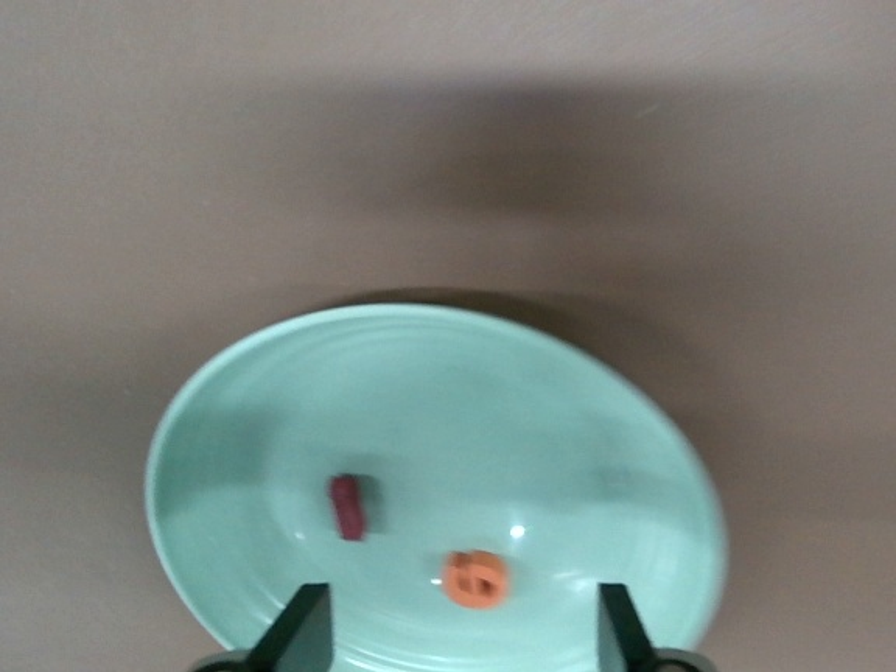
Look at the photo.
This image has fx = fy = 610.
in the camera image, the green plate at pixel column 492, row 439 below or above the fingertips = above
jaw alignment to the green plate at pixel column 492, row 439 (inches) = right 0.3 / up 1.5
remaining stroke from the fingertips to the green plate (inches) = 1.7
